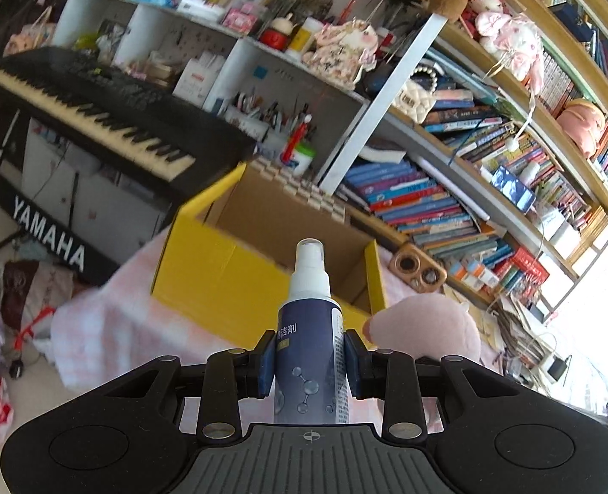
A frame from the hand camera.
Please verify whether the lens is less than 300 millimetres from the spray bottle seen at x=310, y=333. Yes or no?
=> yes
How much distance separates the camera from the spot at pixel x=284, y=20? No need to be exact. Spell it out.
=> six hundred ninety-two millimetres
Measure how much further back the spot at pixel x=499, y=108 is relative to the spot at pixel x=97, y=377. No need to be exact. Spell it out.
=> three hundred forty-seven millimetres
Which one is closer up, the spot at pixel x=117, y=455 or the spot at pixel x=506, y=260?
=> the spot at pixel x=117, y=455
